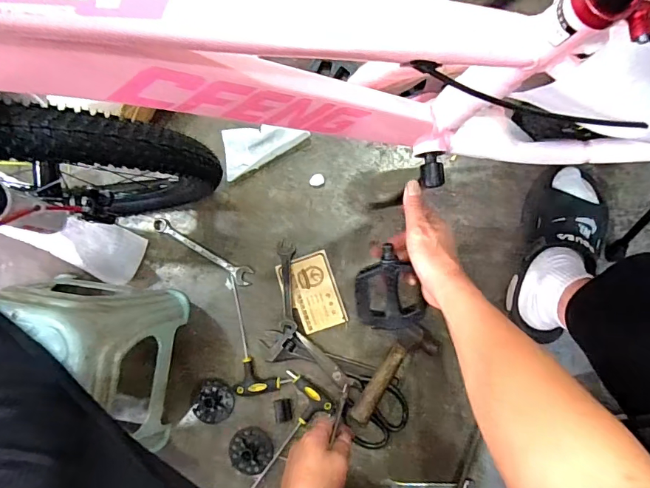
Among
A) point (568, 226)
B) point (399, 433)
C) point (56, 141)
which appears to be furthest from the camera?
point (399, 433)

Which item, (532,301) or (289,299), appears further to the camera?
(289,299)

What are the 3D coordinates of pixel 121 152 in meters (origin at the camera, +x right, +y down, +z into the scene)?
(-0.207, -0.093, 0.428)

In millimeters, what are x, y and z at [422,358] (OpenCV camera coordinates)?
(162, 189, 698)

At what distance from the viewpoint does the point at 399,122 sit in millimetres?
504

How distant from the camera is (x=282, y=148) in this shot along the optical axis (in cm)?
76.9

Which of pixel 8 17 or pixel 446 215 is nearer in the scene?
pixel 8 17

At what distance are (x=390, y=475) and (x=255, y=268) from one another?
0.408 metres

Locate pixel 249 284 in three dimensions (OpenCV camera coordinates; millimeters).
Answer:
(-135, 72, 748)

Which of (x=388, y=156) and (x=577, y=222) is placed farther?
(x=388, y=156)

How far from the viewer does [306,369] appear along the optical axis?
0.713m

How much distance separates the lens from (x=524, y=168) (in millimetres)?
703

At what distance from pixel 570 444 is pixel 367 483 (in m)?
0.499

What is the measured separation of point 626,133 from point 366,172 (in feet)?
1.441

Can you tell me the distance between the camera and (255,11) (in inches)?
10.04

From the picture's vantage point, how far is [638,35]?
24.9 cm

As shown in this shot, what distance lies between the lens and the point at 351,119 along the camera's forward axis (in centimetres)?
38.6

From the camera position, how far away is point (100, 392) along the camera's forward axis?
56.8 centimetres

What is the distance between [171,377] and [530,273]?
626mm

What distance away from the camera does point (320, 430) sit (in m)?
0.516

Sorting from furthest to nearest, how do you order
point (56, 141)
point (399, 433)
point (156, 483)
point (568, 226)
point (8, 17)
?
point (399, 433), point (568, 226), point (156, 483), point (56, 141), point (8, 17)

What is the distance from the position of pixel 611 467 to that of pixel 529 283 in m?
0.407

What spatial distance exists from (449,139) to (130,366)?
64.4 cm
